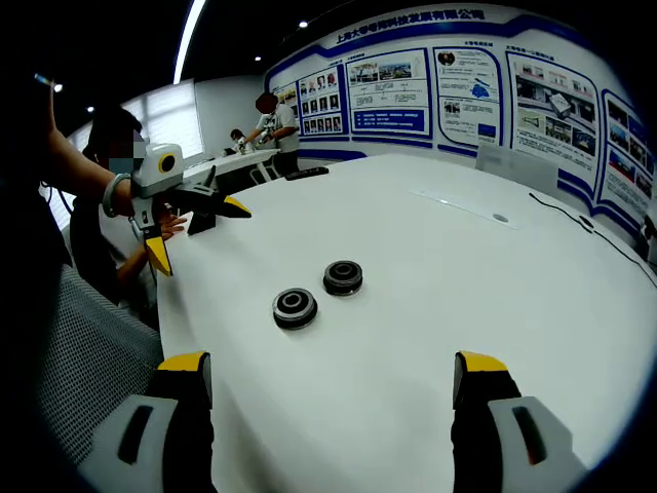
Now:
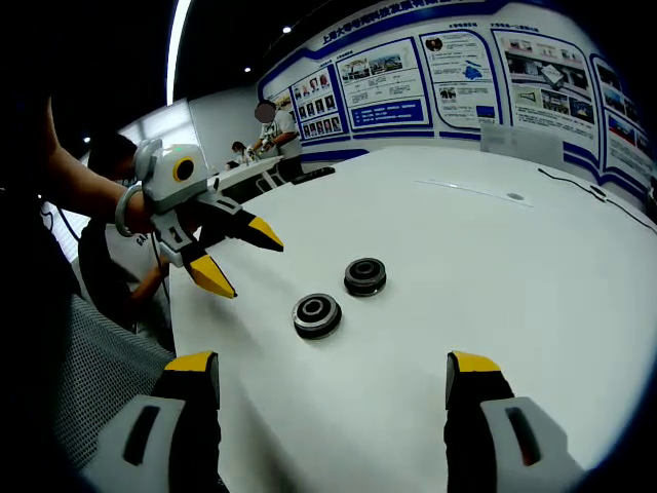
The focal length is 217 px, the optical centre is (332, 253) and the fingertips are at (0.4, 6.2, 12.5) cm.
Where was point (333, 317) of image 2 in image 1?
[310, 311]
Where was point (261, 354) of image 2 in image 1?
[239, 338]
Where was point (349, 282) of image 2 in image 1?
[328, 281]
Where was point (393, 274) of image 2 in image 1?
[370, 278]
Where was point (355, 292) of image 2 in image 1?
[332, 290]
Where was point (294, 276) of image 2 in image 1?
[277, 270]
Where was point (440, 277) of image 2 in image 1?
[415, 285]
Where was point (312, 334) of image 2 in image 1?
[289, 324]
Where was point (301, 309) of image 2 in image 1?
[281, 301]
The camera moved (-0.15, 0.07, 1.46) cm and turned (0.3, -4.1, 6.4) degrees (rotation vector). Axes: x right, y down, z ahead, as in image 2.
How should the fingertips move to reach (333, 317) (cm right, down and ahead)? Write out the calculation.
In image 1: (310, 311)
Lens distortion: small
Corrected for the turn = (310, 311) rotated by (-0.3, 4.1, -6.4) degrees = (332, 313)
Parallax in y = 313 - 317 = -4 px, too small to triangulate
Estimated depth ≈ 18.1 cm
Right of the camera ≈ 0.1 cm
Down from the camera ≈ 5.5 cm
From the fingertips = (right, down, depth) - fingertips = (0.1, 5.5, 18.1) - (0.4, 6.2, 12.5) = (-0.3, -0.7, 5.6) cm
Would closing now pinch that exact spot? no
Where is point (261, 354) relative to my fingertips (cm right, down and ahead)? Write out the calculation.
In image 1: (239, 338)
Lens distortion: too large to triangulate
Estimated depth ≈ 17.6 cm
Right of the camera ≈ -6.5 cm
Down from the camera ≈ 9.3 cm
From the fingertips = (right, down, depth) - fingertips = (-6.5, 9.3, 17.6) - (0.4, 6.2, 12.5) = (-6.9, 3.1, 5.1) cm
Would closing now pinch that exact spot? no
